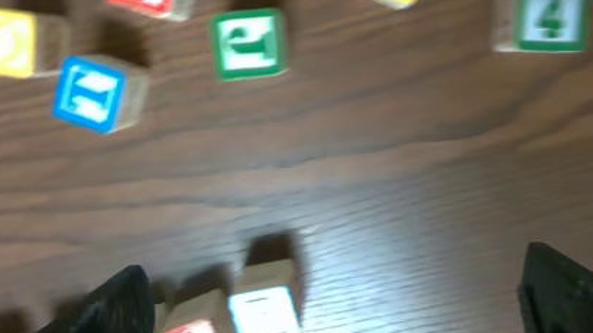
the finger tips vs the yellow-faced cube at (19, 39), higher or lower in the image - lower
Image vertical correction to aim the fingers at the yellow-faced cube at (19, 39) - up
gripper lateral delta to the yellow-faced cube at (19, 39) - left 14.4 cm
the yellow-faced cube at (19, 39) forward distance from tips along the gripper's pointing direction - 14.3 cm
